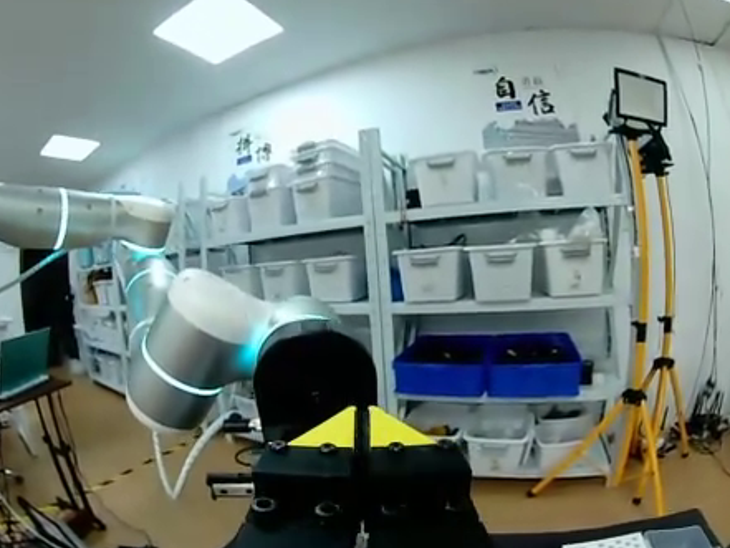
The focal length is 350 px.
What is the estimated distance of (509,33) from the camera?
176.4cm

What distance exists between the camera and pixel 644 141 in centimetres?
115.0

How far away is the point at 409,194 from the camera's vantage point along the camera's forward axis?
5.886 ft

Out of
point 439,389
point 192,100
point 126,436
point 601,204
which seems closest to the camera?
point 601,204

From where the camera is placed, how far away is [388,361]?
1616mm

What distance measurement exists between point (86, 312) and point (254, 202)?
292.2cm

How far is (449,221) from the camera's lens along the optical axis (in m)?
1.907

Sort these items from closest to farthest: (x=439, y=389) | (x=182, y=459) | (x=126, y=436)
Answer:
(x=439, y=389) < (x=182, y=459) < (x=126, y=436)

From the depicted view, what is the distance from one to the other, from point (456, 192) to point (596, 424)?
1452 mm

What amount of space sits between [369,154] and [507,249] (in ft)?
2.526

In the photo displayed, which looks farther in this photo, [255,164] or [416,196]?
[255,164]

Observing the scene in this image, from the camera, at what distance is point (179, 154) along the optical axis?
295.0 cm

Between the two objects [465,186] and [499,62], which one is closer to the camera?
[465,186]

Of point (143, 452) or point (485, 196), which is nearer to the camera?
point (485, 196)

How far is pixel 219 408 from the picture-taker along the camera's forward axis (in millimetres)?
2307

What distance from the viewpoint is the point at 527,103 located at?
5.797ft

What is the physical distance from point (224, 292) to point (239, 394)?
217.0cm

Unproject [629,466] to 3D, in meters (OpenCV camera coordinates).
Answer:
(1.356, 0.967, 1.191)

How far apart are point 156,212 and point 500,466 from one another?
164.9 centimetres

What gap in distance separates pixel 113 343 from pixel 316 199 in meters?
2.704

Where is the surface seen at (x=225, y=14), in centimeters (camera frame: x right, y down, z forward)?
(-77.7, -146.9, 144.7)

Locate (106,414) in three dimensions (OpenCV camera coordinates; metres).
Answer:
(-2.357, 1.260, 2.346)

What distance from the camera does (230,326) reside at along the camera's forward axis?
0.301m
